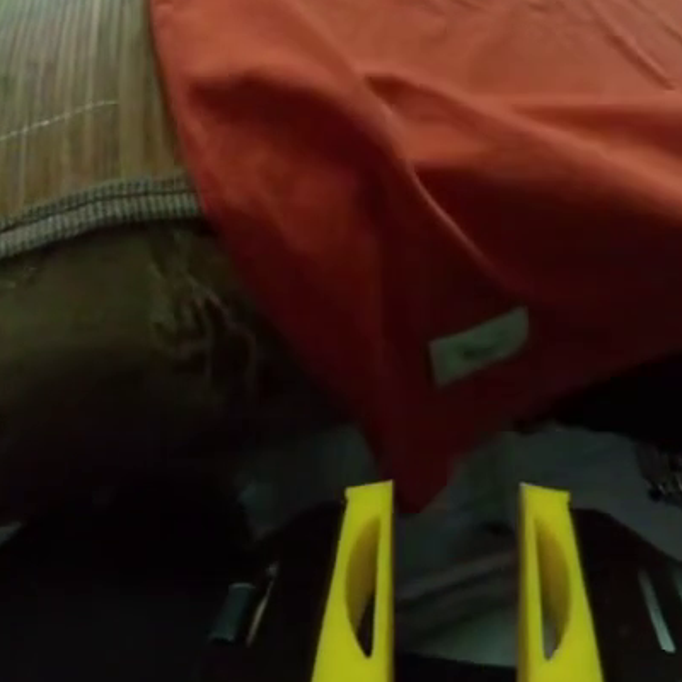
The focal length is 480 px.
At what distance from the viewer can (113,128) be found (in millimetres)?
230

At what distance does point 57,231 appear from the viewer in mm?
208

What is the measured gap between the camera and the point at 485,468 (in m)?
1.029

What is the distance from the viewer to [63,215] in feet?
0.690

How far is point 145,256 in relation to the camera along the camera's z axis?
0.228 m

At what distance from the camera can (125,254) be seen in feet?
0.736

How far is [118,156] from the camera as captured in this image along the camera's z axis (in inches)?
8.93
